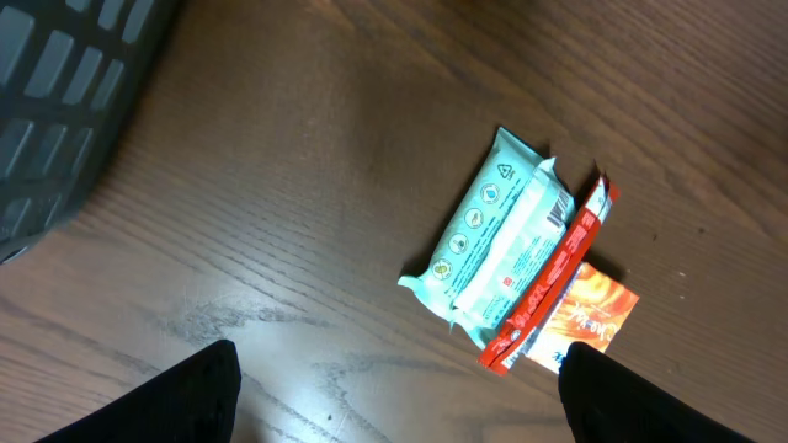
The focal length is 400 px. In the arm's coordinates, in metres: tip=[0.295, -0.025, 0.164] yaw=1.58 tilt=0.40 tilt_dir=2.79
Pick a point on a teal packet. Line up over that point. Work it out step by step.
Teal packet: at (505, 231)
Where the gripper would land: (356, 250)
Gap right in the image ≈ 0.092 m
Gap up in the image ≈ 0.014 m
Image right, in the arm's axes = (cos(yaw), sin(yaw)) = (cos(1.58), sin(1.58)) = (-0.009, 1.000)
Image up, in the arm's axes = (-sin(yaw), cos(yaw)) = (-1.000, -0.009)
Move = gap right * image right + gap up * image up = 0.092 * (-0.009, 1.000) + 0.014 * (-1.000, -0.009) = (-0.015, 0.092) m
Goal = tip + move = (0.295, -0.025) + (-0.015, 0.092) = (0.280, 0.067) m
Distance to move = sqrt((-0.015)^2 + 0.092^2) = 0.093 m
Lined up before moving (within 0.02 m)? 0.093 >= 0.02, so no
